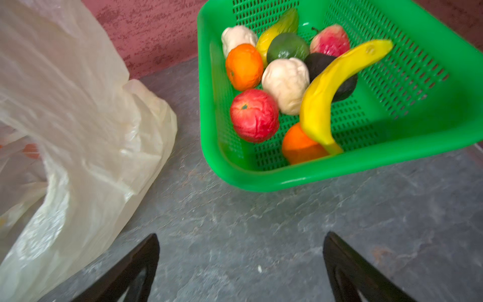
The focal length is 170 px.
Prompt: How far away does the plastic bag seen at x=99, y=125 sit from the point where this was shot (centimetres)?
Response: 16.7 centimeters

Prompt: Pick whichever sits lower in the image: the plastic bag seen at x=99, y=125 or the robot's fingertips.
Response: the robot's fingertips

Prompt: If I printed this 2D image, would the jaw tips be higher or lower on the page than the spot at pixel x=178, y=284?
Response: higher

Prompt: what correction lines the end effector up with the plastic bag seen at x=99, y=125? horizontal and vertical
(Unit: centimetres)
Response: 13.6 centimeters to the left, 3.0 centimeters up

